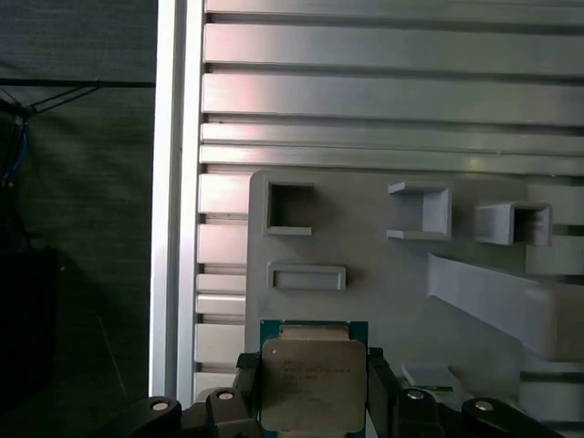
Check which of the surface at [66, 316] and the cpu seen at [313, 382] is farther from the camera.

the surface at [66, 316]

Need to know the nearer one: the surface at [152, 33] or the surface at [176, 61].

the surface at [176, 61]

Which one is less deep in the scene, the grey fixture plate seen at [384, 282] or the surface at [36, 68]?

the grey fixture plate seen at [384, 282]

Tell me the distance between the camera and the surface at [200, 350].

29.0cm

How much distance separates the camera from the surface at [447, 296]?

25.3cm

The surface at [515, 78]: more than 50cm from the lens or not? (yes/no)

no

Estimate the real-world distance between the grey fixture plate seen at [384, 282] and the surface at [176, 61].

24.1cm

